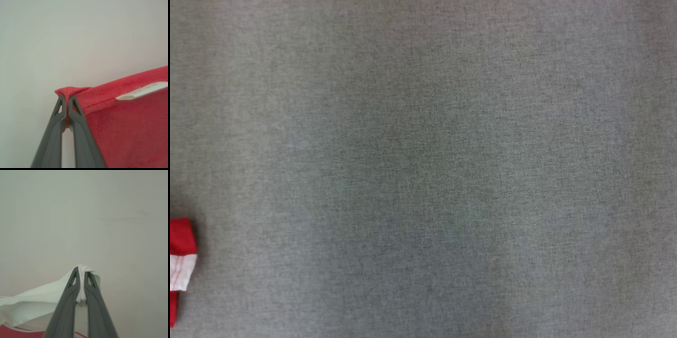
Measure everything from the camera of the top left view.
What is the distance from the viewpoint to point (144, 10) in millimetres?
186

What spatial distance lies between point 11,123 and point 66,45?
6.81 inches

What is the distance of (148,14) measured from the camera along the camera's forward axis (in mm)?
191

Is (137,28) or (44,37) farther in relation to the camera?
(137,28)

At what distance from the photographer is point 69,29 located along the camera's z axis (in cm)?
16.5

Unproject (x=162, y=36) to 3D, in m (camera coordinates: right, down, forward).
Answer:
(0.133, -0.081, 0.213)

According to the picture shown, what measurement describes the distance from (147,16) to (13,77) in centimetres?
22.9

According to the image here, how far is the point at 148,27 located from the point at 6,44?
0.220 meters

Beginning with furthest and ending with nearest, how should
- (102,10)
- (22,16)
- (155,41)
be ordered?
(155,41) → (102,10) → (22,16)

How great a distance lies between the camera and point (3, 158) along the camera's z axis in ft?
0.783

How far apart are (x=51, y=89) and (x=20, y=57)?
7.0 centimetres

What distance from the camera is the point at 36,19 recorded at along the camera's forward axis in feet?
0.480

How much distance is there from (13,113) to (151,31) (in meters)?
0.274

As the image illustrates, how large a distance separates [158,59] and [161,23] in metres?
0.061

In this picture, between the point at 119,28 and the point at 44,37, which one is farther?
the point at 119,28

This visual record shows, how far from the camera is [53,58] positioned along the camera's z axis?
0.569 feet

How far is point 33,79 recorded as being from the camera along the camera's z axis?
177 millimetres

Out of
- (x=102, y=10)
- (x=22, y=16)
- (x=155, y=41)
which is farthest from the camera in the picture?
(x=155, y=41)

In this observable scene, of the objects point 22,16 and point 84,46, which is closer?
point 22,16

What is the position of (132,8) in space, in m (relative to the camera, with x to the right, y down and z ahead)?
(0.072, -0.112, 0.180)

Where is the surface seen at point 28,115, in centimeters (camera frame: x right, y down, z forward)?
(-10.1, 5.9, 20.0)

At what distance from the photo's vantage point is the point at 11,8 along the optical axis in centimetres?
14.4

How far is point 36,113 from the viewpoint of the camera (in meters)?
0.203
